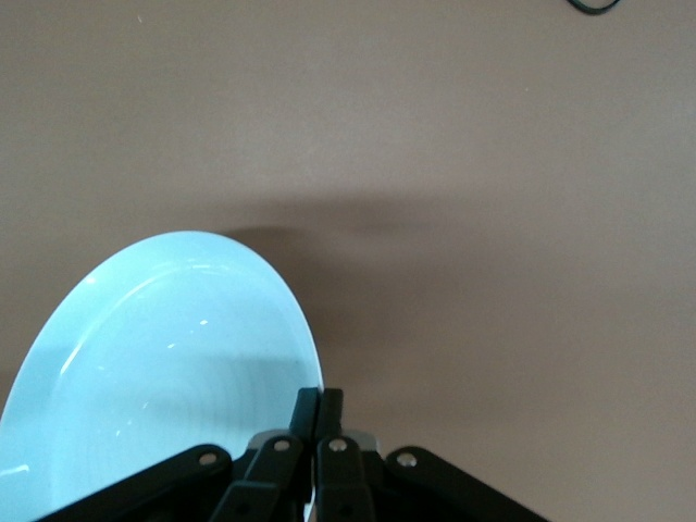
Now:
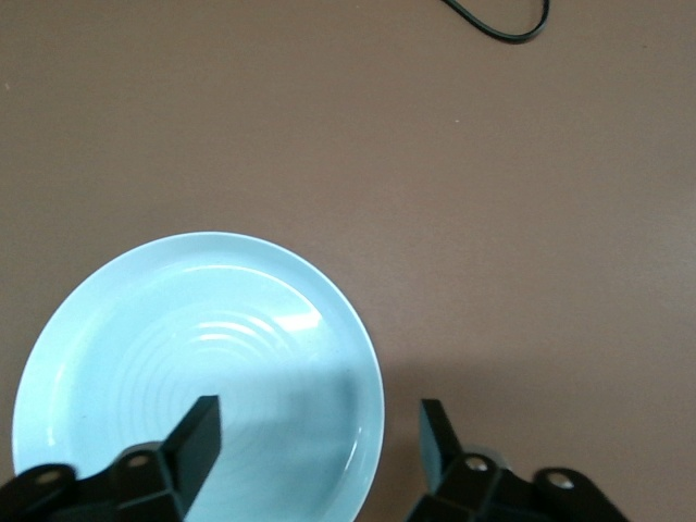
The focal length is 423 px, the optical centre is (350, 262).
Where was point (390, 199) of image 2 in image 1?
[464, 154]
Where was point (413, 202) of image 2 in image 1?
[481, 158]
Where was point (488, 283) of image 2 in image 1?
[525, 224]
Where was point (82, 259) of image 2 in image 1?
[224, 186]
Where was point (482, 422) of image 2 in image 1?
[502, 315]
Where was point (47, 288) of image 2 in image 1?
[199, 208]
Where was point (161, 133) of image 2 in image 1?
[282, 80]
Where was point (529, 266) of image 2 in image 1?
[556, 214]
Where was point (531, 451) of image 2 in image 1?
[530, 334]
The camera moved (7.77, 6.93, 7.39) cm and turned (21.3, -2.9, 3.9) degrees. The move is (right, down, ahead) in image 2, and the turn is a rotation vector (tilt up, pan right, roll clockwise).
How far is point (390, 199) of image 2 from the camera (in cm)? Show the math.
Same point in image 1: (464, 154)
Lens distortion: small
Corrected for the turn = (464, 154) rotated by (-21.3, 2.9, -3.9) degrees = (482, 305)
Shift in y = 305 - 199 = 106 px
Pixels from centre = 305 - 262 = 43 px
Depth = (focal length * move down - pixels from centre * move ahead) / shift = (423 * 6.93 - 43 * 7.39) / 106 = (2931.39 - 317.77) / 106 = 2613.62 / 106 = 24.7 cm
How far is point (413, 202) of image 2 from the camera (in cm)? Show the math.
Same point in image 1: (481, 158)
Lens distortion: small
Corrected for the turn = (481, 158) rotated by (-21.3, 2.9, -3.9) degrees = (499, 308)
Shift in y = 308 - 202 = 106 px
Pixels from centre = 308 - 262 = 46 px
Depth = (focal length * move down - pixels from centre * move ahead) / shift = (423 * 6.93 - 46 * 7.39) / 106 = (2931.39 - 339.94) / 106 = 2591.45 / 106 = 24.4 cm
